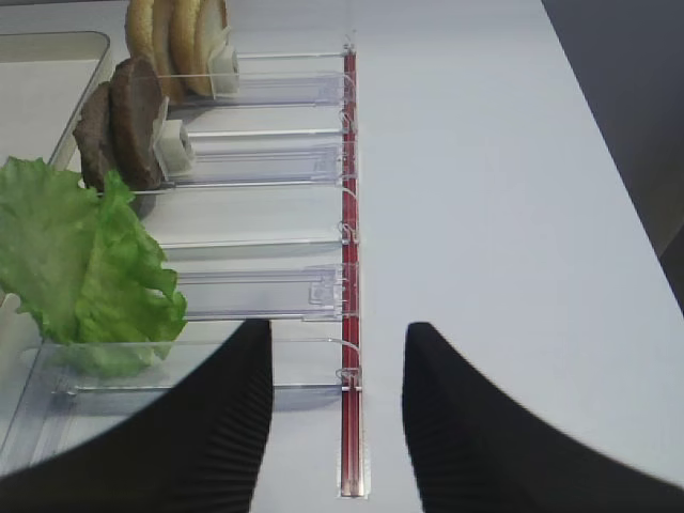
**depth from camera for the lettuce @ (79, 267)
Use inches.**
12.1 in

**Forward distance along the tool axis, fingertips to the meat patties @ (123, 127), in inches?**
8.9 in

**What is the lateral distance, with direction, from the gripper tips to the meat patties @ (123, 127), in inches?**
5.4 in left

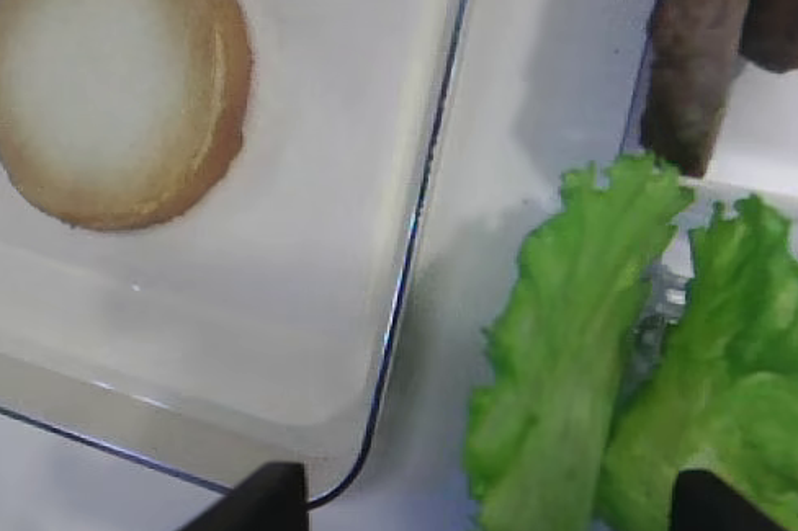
**depth from camera for the lettuce @ (659, 419)
Use inches.**
6.9 in

**What is the lateral distance, with direction, from the gripper tips to the lettuce @ (659, 419), in inches?**
1.4 in right

